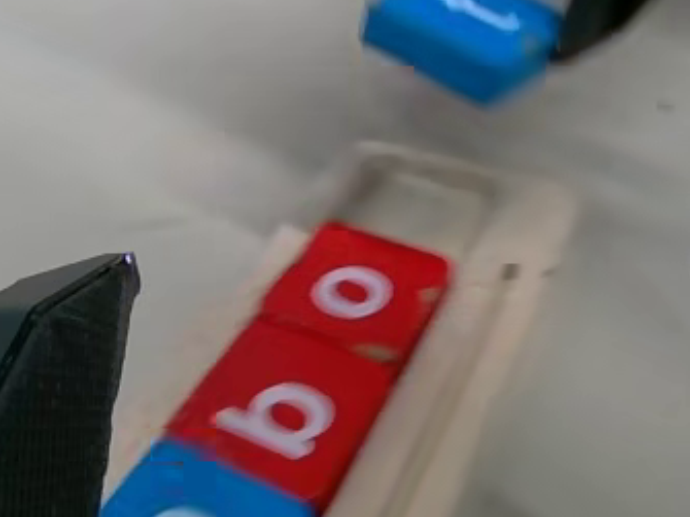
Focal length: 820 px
distance between pixel (581, 386) and pixel (417, 198) (m) ... 0.06
distance between pixel (320, 309) and pixel (248, 417) (m) ... 0.03
distance between pixel (250, 423) and pixel (406, 124) (m) ... 0.12
